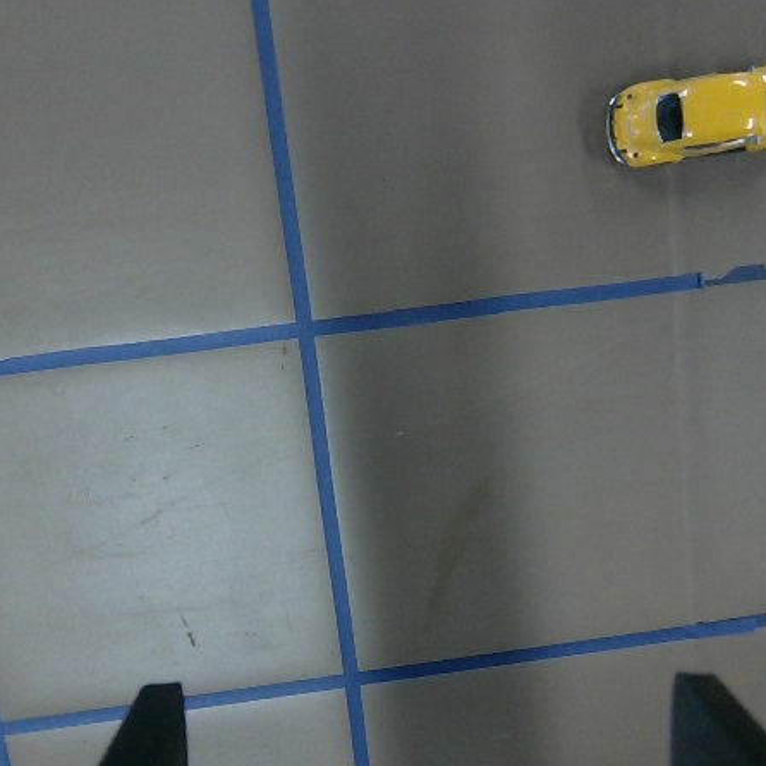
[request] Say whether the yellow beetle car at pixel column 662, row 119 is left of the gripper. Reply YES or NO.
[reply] NO.
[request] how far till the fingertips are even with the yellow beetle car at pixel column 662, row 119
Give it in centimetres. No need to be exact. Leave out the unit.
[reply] 32
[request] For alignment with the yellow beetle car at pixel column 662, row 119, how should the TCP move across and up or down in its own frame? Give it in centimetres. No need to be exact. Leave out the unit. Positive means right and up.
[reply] (16, 19)
